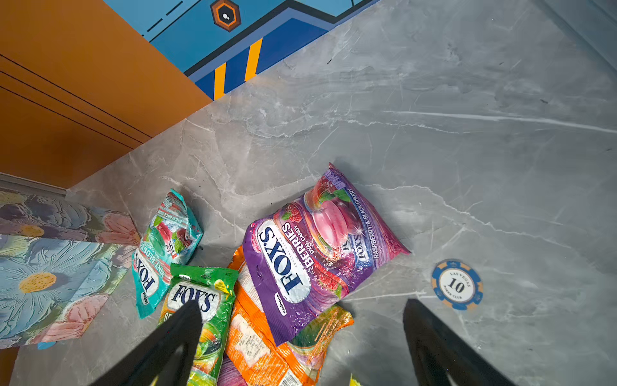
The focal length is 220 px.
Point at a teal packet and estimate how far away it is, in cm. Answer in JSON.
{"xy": [172, 236], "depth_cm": 34.8}
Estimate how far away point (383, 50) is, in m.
0.33
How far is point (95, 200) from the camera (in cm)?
57.8
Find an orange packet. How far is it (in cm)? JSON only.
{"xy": [288, 365], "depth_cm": 22.1}
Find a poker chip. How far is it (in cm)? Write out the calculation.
Position in the image: (457, 283)
Endpoints: (447, 305), (468, 265)
Apparent span = sqrt((468 - 447)**2 + (305 - 265)**2) = 45 px
Real span ~ 4.0 cm
Distance from the camera = focal length * real span / apparent span = 220 * 4.0 / 45 = 19.6 cm
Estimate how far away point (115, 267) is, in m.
0.41
